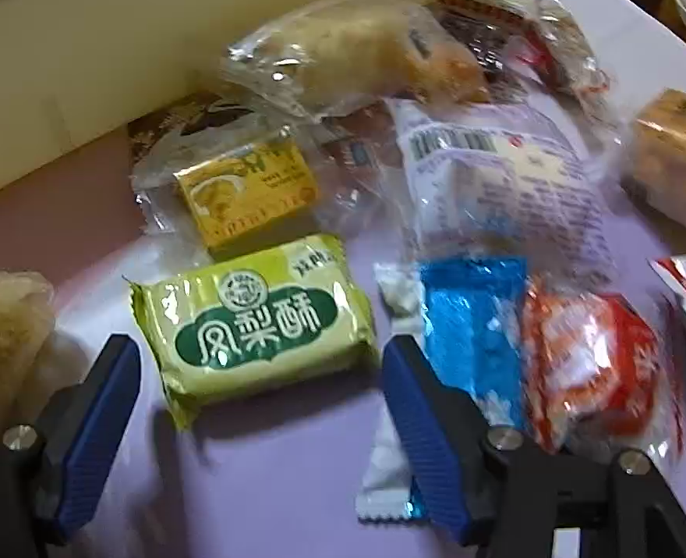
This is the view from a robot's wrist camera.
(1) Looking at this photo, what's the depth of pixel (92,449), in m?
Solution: Approx. 0.08 m.
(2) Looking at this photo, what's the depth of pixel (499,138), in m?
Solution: Approx. 0.15 m.
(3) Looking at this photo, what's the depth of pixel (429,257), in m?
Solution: Approx. 0.14 m.
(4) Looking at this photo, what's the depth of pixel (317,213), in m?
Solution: Approx. 0.16 m.
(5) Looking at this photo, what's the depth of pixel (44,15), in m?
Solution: Approx. 0.11 m.
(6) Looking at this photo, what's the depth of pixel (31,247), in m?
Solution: Approx. 0.15 m.
